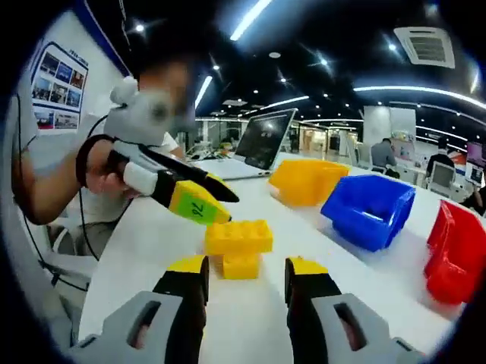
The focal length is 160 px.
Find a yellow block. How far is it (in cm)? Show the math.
Position in the image: (235, 236)
Edges: (205, 239), (272, 235)
Span in the image = √((272 − 205)² + (239 − 235)²) = 67 px
True span ≈ 6.0 cm
Distance from the camera = focal length × true span ÷ span in the image = 160 × 6.0 ÷ 67 = 14.3 cm
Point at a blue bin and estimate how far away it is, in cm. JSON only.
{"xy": [368, 208], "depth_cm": 25.4}
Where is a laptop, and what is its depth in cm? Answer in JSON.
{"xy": [254, 158], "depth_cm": 62.2}
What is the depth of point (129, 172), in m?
0.111
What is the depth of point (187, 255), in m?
0.162
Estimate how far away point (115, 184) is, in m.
0.118
